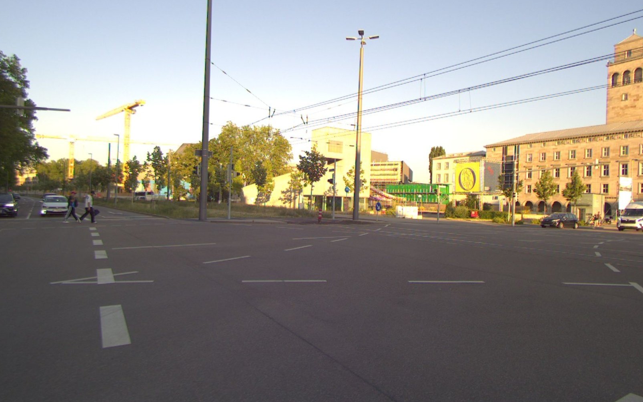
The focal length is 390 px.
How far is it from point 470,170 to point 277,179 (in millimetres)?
36191

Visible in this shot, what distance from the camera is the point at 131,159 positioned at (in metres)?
44.6

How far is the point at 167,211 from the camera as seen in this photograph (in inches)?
1103

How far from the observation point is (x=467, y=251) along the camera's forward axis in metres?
11.7

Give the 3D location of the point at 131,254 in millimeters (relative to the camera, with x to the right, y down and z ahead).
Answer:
(-4433, 1211, 9032)

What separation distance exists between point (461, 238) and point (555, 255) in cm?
470

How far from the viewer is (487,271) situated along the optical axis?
331 inches

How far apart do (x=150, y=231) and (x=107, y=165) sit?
176 ft

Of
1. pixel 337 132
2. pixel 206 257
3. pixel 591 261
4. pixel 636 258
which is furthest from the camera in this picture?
pixel 337 132

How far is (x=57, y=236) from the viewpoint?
12425 mm

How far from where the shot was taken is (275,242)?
12219mm

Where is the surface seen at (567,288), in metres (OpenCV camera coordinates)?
(4.26, 1.45, 7.04)

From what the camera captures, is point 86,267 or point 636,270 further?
point 636,270

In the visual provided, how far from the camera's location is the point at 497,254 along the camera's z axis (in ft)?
36.2

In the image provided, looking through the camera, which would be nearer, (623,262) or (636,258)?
(623,262)

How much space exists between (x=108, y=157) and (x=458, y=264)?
223 ft

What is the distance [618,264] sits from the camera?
10.2 metres

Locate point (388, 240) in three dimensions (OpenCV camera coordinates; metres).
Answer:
(2.36, 1.33, 14.14)

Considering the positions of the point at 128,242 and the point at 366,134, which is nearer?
the point at 128,242

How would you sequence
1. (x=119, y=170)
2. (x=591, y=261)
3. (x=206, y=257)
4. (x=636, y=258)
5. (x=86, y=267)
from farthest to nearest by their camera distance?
(x=119, y=170) > (x=636, y=258) > (x=591, y=261) > (x=206, y=257) > (x=86, y=267)

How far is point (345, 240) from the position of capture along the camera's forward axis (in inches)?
534

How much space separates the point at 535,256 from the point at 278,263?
7311 mm

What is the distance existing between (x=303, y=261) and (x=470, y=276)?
3449mm
